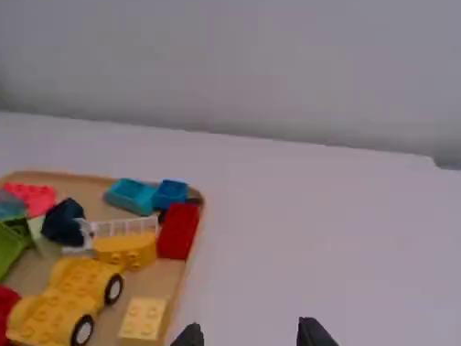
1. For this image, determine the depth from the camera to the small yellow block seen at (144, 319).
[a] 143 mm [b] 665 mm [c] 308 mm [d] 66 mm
[c]
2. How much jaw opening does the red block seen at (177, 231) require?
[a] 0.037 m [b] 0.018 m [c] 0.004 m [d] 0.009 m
[a]
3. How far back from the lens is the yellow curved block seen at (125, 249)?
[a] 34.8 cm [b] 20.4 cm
[a]
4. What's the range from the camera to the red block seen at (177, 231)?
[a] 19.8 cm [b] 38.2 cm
[b]
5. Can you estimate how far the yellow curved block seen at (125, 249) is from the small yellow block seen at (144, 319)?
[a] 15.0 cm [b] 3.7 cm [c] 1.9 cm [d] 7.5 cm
[d]
